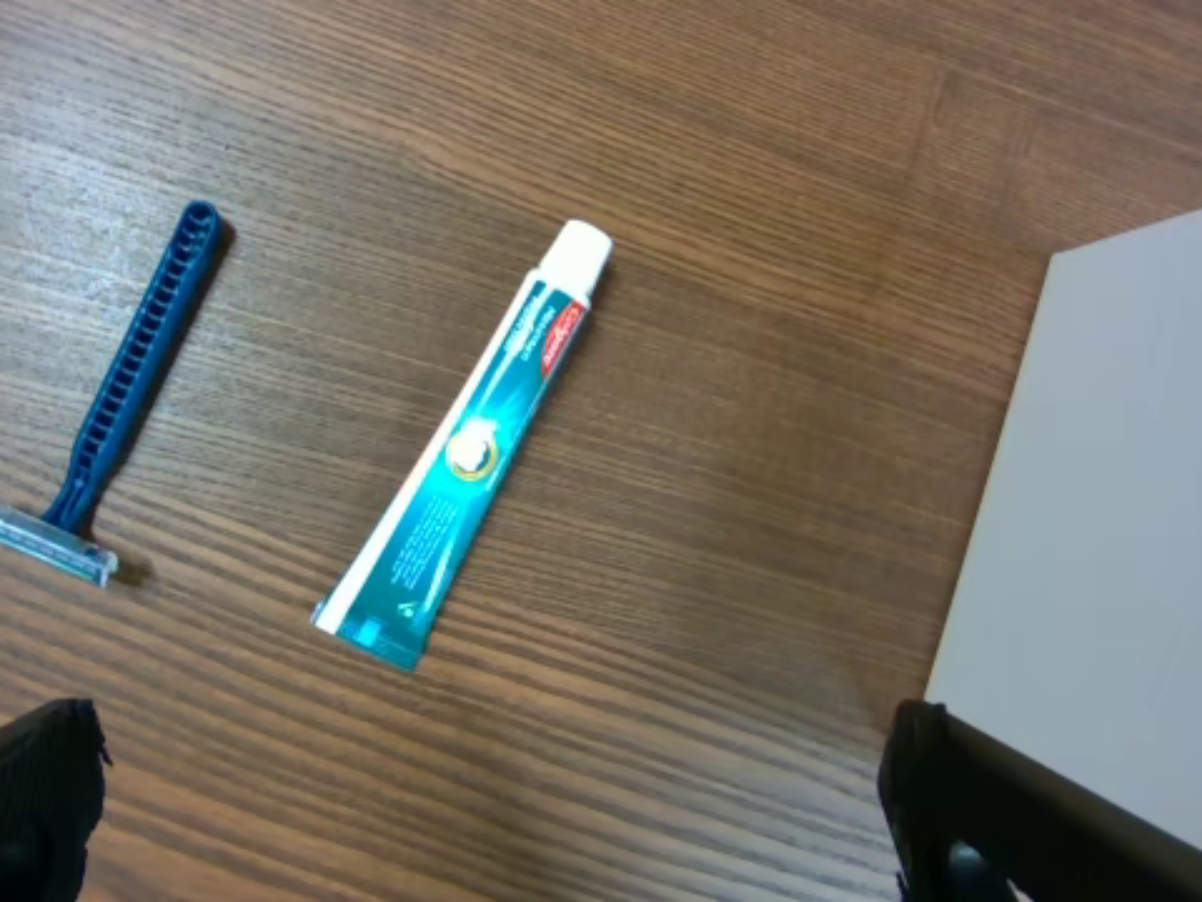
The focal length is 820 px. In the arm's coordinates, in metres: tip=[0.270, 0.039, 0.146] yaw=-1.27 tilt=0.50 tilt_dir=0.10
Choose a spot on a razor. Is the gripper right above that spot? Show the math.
Razor: at (48, 537)
Where the gripper would land: (438, 580)
Offset right in the image: about -0.108 m
Offset up in the image: about 0.013 m
Image right, in the arm's axes = (cos(yaw), sin(yaw)) = (cos(-1.27), sin(-1.27)) = (0.296, -0.955)
Image up, in the arm's axes = (-sin(yaw), cos(yaw)) = (0.955, 0.296)
Move = offset right * image right + offset up * image up = -0.108 * (0.296, -0.955) + 0.013 * (0.955, 0.296) = (-0.020, 0.107) m
Goal = tip + move = (0.270, 0.039) + (-0.020, 0.107) = (0.250, 0.146) m
Distance to move = sqrt((-0.020)^2 + 0.107^2) = 0.109 m
Lined up (within 0.02 m)? 0.109 >= 0.02, so no
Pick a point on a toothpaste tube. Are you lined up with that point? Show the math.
Toothpaste tube: at (376, 612)
Where the gripper would land: (438, 580)
Offset right in the image: about -0.018 m
Offset up in the image: about -0.010 m
Image right, in the arm's axes = (cos(yaw), sin(yaw)) = (cos(-1.27), sin(-1.27)) = (0.296, -0.955)
Image up, in the arm's axes = (-sin(yaw), cos(yaw)) = (0.955, 0.296)
Move = offset right * image right + offset up * image up = -0.018 * (0.296, -0.955) + (-0.010) * (0.955, 0.296) = (-0.015, 0.014) m
Goal = tip + move = (0.270, 0.039) + (-0.015, 0.014) = (0.255, 0.053) m
Distance to move = sqrt((-0.015)^2 + 0.014^2) = 0.021 m
Lined up (within 0.02 m)? 0.021 >= 0.02, so no
